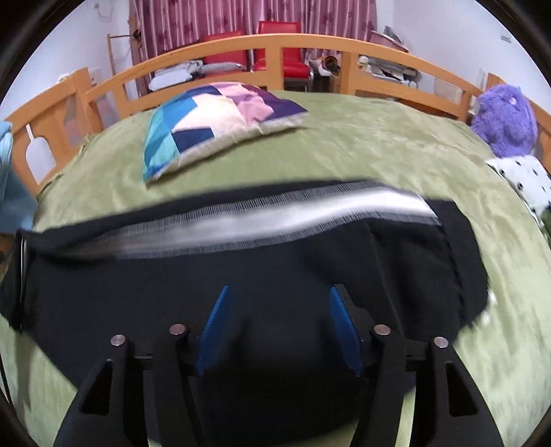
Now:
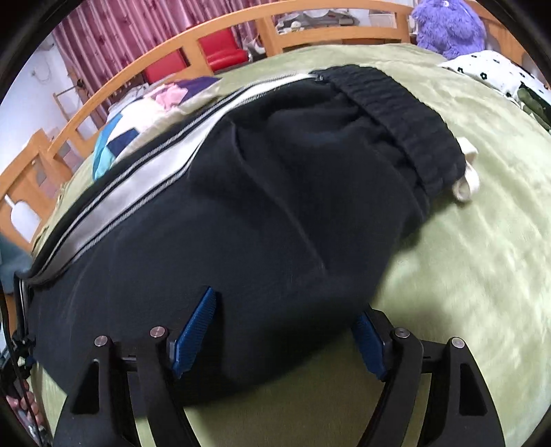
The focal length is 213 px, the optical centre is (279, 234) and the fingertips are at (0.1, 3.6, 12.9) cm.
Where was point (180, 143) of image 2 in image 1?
[297, 206]
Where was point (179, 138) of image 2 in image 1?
[296, 199]
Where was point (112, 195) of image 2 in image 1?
[201, 224]
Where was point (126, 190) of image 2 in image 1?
[219, 226]
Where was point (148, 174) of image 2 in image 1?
[252, 222]
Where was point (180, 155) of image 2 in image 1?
[294, 220]
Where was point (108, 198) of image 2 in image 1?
[195, 225]
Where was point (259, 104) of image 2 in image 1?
[396, 225]
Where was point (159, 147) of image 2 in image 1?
[270, 197]
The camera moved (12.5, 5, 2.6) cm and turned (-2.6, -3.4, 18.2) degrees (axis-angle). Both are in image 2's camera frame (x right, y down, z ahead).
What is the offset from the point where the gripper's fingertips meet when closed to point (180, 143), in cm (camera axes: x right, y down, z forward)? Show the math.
Match in image 1: (297, 206)
Lens distortion: too large to triangulate
Depth ~ 18.7 cm
Right of the camera ~ -10.2 cm
Down from the camera ~ -9.3 cm
Offset = (right, down, depth) - fingertips = (-10.2, -9.3, 18.7) - (0.1, 3.6, 12.9) = (-10.3, -12.9, 5.8) cm
Would closing now pinch that exact spot? no
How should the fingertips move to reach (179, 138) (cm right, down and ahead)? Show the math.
Match in image 1: (296, 199)
Lens distortion: too large to triangulate
Depth ~ 18.7 cm
Right of the camera ~ -10.4 cm
Down from the camera ~ -9.9 cm
Offset = (right, down, depth) - fingertips = (-10.4, -9.9, 18.7) - (0.1, 3.6, 12.9) = (-10.5, -13.5, 5.8) cm
Would closing now pinch that exact spot? no
